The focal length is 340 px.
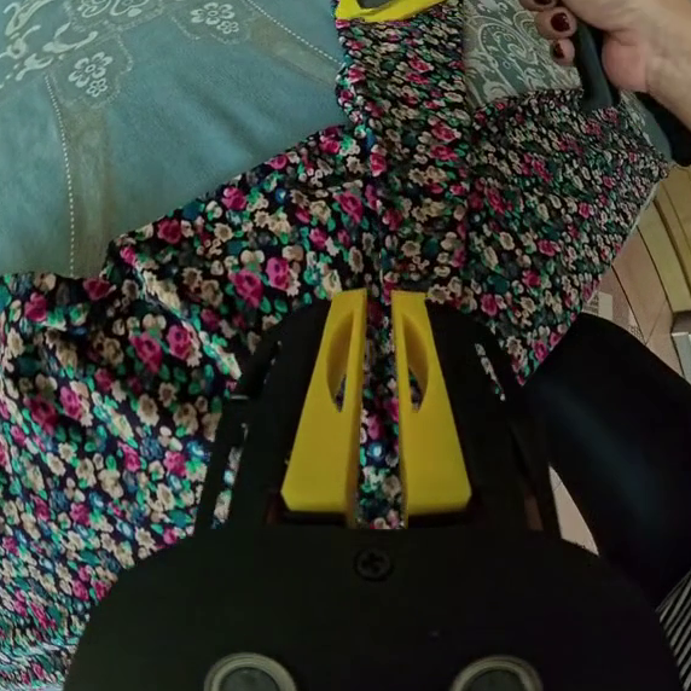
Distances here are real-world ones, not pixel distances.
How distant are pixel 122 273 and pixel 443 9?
1.506 ft

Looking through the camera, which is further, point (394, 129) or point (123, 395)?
point (394, 129)

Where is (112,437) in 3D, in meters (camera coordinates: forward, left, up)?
(0.188, 0.149, -0.062)

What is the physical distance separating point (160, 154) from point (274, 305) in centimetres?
15.7

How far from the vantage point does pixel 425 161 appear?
0.243m

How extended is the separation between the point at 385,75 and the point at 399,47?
54 millimetres

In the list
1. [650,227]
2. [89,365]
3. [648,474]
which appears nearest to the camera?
[89,365]

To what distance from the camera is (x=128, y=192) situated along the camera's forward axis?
0.213 meters

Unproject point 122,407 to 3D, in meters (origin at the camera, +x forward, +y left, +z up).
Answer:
(0.183, 0.136, -0.040)

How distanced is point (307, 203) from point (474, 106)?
0.228 metres

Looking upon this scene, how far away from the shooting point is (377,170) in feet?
0.757

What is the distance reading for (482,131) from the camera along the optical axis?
0.268 meters

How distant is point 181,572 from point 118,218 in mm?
252

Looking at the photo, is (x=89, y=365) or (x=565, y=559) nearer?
(x=565, y=559)

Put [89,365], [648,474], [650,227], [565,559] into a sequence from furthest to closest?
1. [650,227]
2. [648,474]
3. [89,365]
4. [565,559]

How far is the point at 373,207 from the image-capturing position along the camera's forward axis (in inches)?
9.09

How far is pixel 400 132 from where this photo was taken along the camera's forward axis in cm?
24.1

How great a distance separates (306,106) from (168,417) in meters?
0.261

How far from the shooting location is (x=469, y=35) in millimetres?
290

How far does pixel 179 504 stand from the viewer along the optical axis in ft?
0.659

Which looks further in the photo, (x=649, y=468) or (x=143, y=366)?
(x=649, y=468)

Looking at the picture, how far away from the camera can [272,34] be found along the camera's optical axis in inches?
9.31

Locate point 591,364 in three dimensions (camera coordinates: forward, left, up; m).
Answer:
(0.294, -0.252, -0.025)
